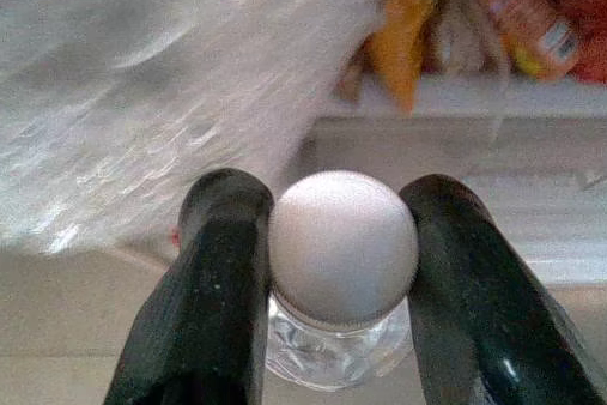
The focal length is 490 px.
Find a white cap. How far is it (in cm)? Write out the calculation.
Location: (343, 233)
Opposite edges: (343, 171), (343, 330)
Size in pixels = 330 - 171 = 159 px
Real size ≈ 2.9 cm
Distance = focal length * real size / size in pixels = 490 * 2.9 / 159 = 8.9 cm
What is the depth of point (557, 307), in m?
0.06
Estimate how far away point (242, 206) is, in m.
0.08
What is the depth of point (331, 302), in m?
0.08
